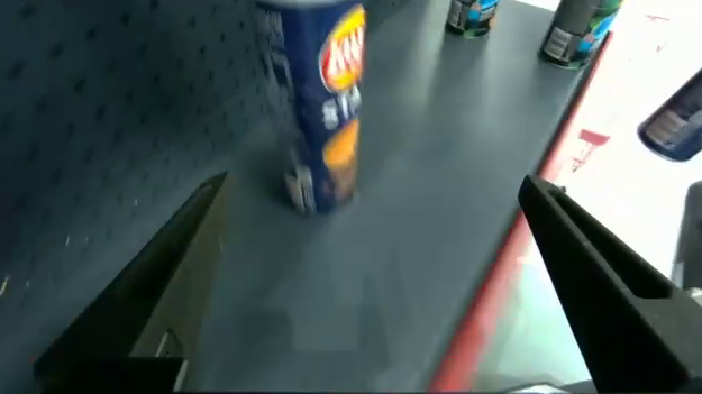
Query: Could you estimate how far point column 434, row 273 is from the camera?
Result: ~0.31m
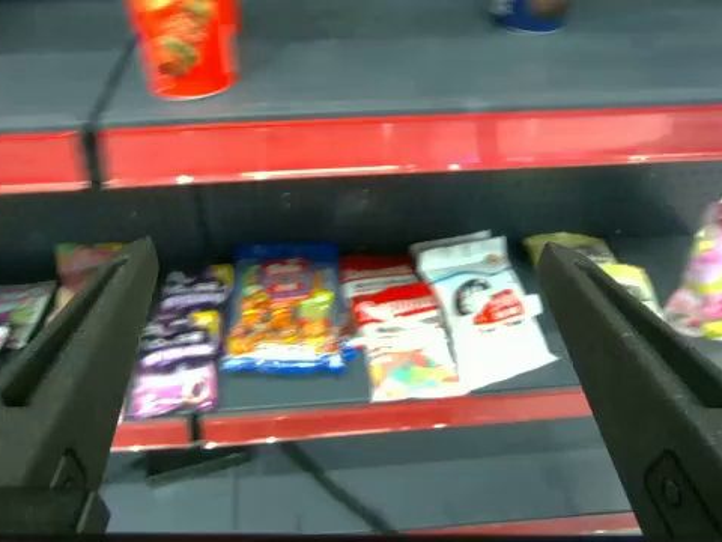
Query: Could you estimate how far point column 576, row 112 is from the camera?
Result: ~0.37m
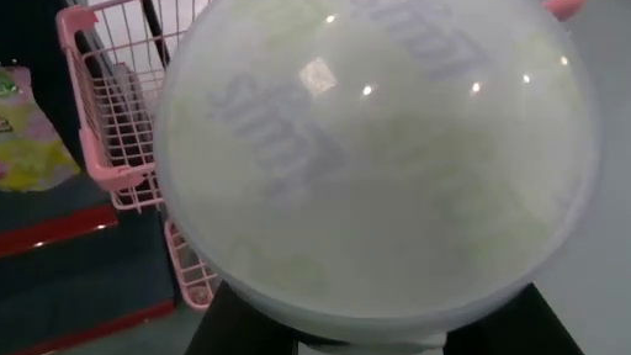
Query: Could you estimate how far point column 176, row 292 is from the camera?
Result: ~1.04m
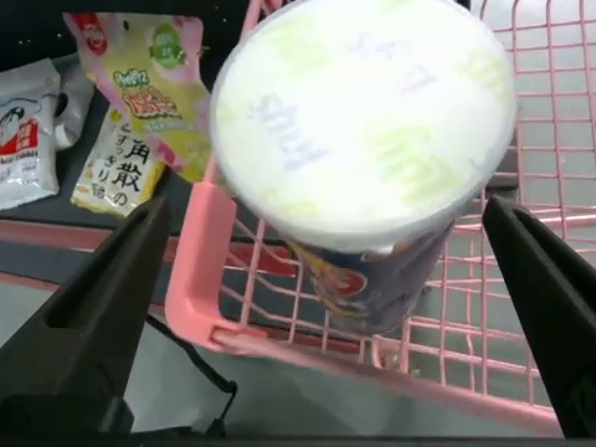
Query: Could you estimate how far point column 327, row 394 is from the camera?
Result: ~0.85m
